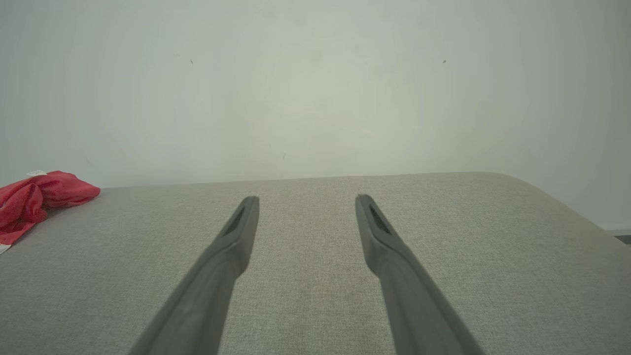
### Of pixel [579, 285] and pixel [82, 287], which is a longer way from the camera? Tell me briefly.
Ranking pixel [579, 285] and pixel [82, 287] by depth, the farther comes out as pixel [82, 287].

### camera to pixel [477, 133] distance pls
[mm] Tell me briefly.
The distance from the camera to pixel [477, 133] is 575 mm.

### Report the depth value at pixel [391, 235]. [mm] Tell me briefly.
Seen from the camera, pixel [391, 235] lies at a depth of 86 mm.

